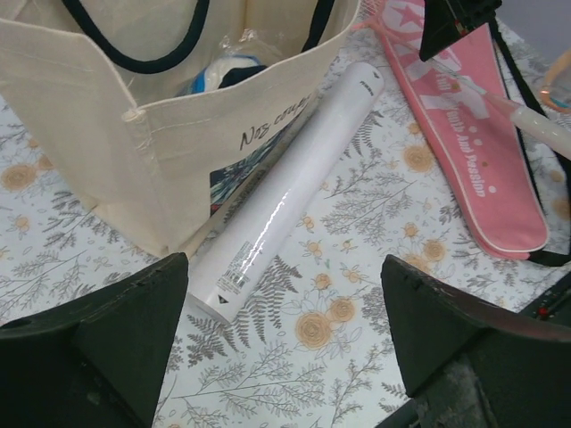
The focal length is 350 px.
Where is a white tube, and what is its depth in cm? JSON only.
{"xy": [233, 267], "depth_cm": 34.8}
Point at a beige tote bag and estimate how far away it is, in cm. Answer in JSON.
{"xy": [147, 158], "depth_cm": 21.9}
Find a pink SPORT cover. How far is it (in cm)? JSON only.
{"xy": [475, 143], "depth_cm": 50.7}
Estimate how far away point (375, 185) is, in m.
0.48
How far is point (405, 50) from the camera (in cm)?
57.7
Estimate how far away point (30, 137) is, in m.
0.46
